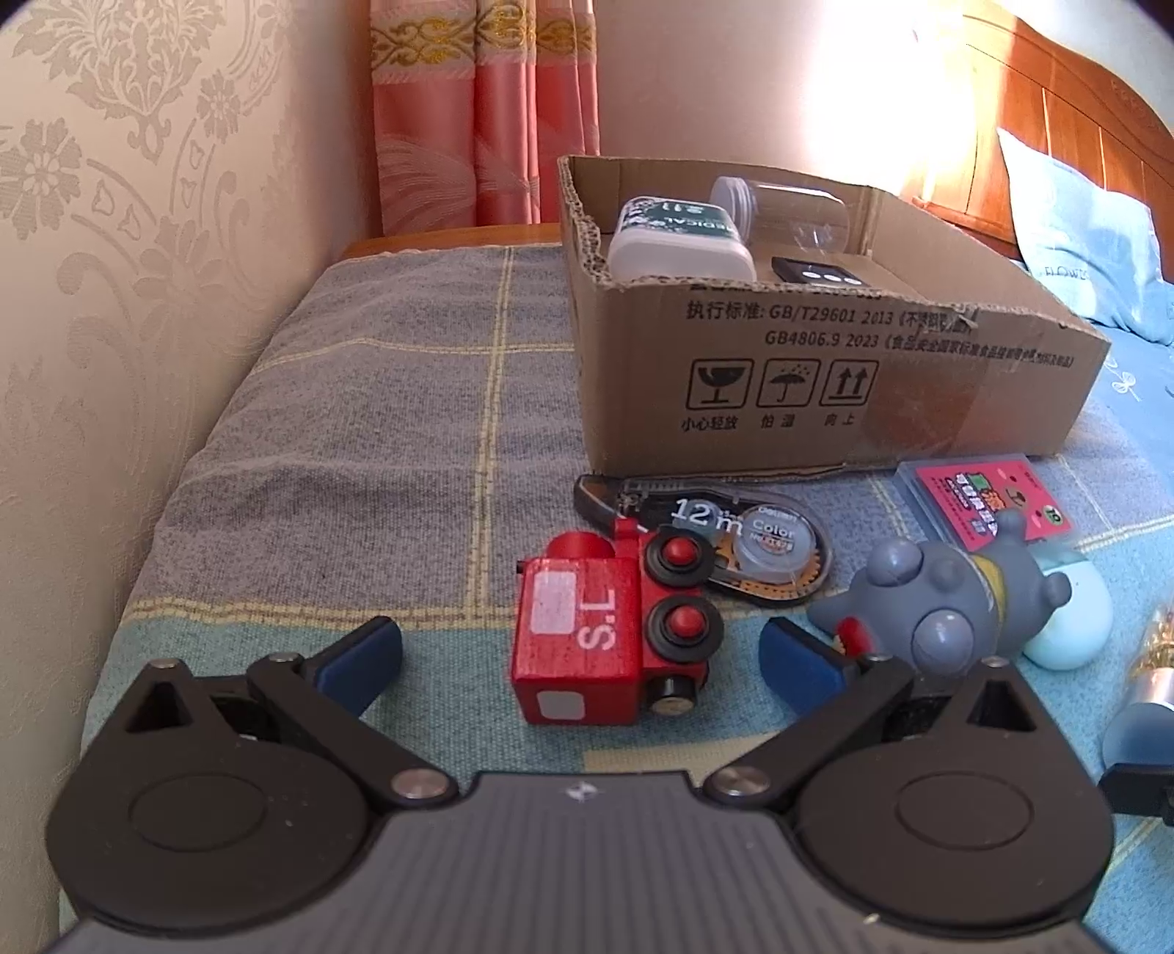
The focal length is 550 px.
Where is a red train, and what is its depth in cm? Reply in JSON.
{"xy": [613, 627], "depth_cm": 12.5}
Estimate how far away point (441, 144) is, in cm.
41.5
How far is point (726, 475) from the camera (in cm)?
19.3
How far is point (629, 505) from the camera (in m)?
0.176
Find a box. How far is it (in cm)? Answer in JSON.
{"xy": [843, 382], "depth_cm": 16.7}
